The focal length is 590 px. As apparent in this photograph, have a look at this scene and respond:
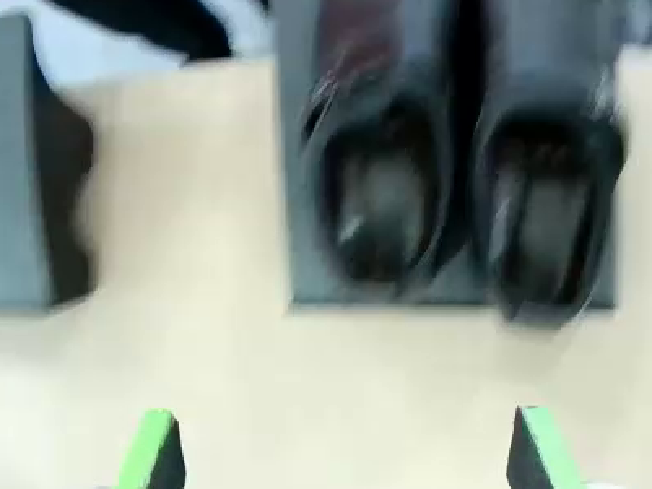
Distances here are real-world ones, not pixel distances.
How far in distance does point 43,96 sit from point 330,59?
257mm

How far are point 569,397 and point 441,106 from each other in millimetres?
233

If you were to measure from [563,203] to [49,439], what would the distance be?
0.47m

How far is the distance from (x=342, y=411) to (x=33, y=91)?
33.8 centimetres

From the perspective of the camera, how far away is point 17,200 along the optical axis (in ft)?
1.36

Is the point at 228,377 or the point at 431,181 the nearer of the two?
the point at 431,181

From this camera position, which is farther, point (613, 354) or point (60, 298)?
point (60, 298)

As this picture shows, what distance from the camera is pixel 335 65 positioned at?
28.8 centimetres

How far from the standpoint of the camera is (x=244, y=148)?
0.46 metres

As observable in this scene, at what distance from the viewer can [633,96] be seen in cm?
39.2

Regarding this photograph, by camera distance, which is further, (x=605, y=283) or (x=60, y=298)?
(x=60, y=298)

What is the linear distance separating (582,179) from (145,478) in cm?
22.9

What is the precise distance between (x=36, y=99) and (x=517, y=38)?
1.149ft

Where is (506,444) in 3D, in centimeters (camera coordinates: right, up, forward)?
(12.7, -14.0, 38.6)

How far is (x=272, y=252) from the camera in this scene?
446 millimetres

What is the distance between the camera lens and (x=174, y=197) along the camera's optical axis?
47.2cm

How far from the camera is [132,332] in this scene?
469 millimetres

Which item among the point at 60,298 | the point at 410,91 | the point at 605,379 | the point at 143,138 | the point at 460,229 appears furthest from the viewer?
the point at 143,138

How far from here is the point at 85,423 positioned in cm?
47.2

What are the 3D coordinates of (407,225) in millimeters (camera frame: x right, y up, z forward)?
(41, 10, 296)

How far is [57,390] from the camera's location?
482 millimetres

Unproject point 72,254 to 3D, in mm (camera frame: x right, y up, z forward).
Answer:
(-210, -7, 458)

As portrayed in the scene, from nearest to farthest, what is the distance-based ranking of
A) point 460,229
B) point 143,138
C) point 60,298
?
point 460,229 → point 60,298 → point 143,138
